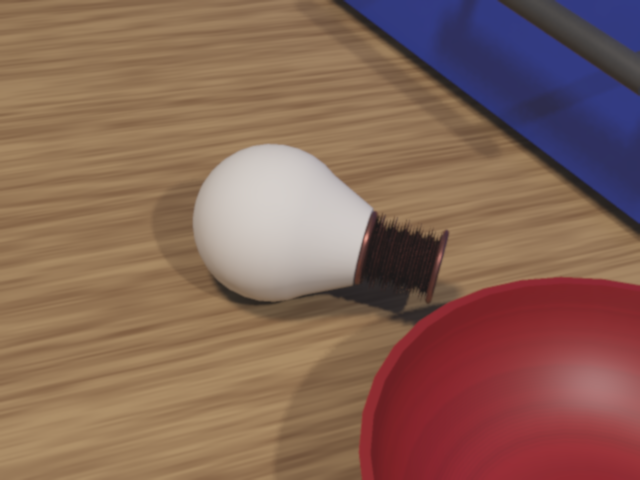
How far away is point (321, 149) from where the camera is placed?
0.454 meters

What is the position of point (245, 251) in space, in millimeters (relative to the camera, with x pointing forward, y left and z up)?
(351, 23, -4)

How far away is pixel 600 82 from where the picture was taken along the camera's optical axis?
42.3cm

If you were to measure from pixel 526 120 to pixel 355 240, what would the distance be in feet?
0.444

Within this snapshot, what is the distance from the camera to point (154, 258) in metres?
0.391

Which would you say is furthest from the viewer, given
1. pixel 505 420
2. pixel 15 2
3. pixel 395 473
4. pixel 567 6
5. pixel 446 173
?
pixel 15 2

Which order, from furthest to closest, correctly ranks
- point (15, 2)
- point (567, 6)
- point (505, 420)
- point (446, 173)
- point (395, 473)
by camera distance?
point (15, 2), point (446, 173), point (567, 6), point (505, 420), point (395, 473)

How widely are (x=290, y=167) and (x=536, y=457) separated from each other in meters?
0.116

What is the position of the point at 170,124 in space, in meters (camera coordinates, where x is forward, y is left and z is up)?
(0.453, 0.060, 0.046)

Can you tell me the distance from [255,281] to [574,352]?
102 millimetres

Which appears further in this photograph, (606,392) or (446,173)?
(446,173)

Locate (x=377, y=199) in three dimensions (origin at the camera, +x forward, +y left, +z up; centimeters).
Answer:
(43.4, -2.2, 1.5)

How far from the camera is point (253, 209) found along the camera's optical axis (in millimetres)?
349

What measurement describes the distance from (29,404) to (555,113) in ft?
0.762

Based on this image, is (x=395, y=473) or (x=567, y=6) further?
(x=567, y=6)

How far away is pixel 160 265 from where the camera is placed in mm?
389

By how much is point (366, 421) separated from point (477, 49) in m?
0.224

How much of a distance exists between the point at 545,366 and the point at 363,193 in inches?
4.52

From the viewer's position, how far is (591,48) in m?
0.376

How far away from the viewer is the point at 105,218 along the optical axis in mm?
404

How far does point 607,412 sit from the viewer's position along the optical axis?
0.351 m

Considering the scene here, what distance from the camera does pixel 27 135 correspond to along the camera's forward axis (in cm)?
43.5
